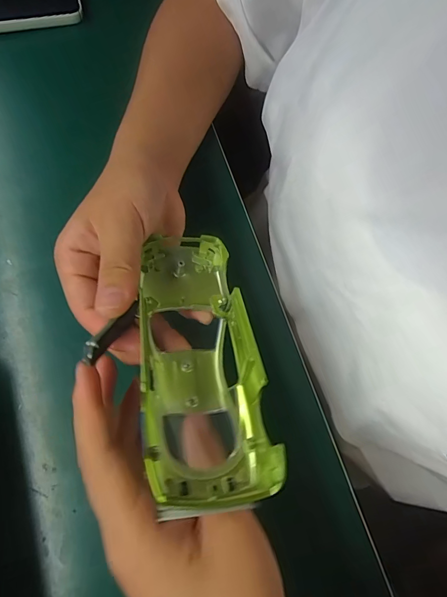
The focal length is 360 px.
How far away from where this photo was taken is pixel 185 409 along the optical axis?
0.590 ft

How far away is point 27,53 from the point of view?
12.53 inches

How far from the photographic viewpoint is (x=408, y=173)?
6.44 inches

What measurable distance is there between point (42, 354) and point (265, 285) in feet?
0.949

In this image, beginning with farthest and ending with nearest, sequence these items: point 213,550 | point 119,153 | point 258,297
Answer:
point 258,297
point 119,153
point 213,550

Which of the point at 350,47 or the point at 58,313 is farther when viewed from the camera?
the point at 58,313

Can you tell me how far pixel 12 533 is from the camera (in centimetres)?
28.4

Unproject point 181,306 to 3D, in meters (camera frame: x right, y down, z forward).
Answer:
(-0.025, 0.003, 0.203)

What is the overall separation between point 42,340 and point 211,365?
0.437 feet

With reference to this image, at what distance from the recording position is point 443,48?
0.487 ft

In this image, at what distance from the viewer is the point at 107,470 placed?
0.504 feet

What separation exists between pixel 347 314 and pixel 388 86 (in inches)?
4.58

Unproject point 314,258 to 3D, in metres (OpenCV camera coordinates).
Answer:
(0.053, -0.026, 0.223)

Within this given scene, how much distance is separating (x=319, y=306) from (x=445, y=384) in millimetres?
79

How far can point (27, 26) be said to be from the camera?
29.0cm

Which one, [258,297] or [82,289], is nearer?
[82,289]

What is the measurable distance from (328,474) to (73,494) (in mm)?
184

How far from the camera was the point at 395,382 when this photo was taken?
19.5cm

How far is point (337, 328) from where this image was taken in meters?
0.225

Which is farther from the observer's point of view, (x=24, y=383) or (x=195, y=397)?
(x=24, y=383)

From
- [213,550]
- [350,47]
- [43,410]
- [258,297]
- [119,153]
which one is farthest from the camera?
[258,297]

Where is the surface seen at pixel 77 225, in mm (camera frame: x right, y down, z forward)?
(-81, -41, 185)

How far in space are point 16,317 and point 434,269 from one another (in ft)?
0.841
